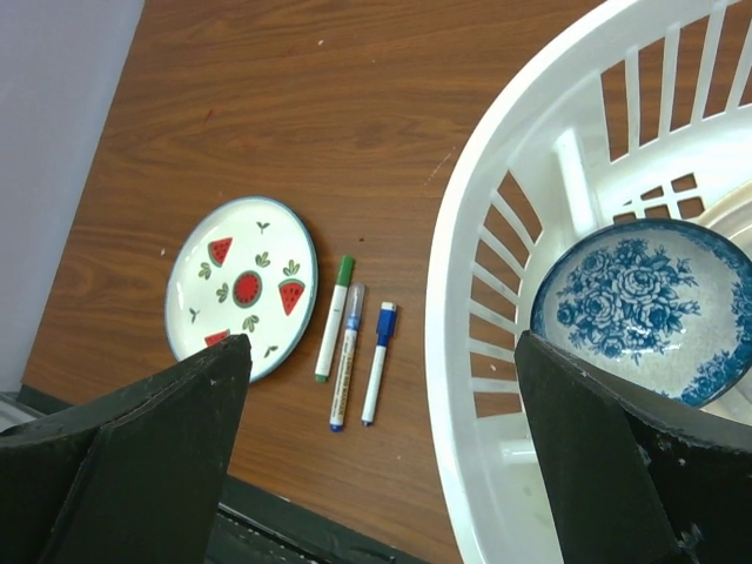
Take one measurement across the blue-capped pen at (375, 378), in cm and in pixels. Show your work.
True span ~ 11.1 cm
Edge pixels: (366, 426), (390, 302)
Span in the image = sqrt((390 - 366)**2 + (426 - 302)**2) = 126 px
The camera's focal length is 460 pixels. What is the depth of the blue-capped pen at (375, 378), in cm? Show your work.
Distance from the camera = focal length * true span / span in the image = 460 * 11.1 / 126 = 40.5 cm
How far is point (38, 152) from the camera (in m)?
0.667
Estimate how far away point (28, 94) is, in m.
0.649
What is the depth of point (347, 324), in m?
0.433
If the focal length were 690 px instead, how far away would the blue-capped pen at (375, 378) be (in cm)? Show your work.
Distance from the camera = focal length * true span / span in the image = 690 * 11.1 / 126 = 60.8 cm
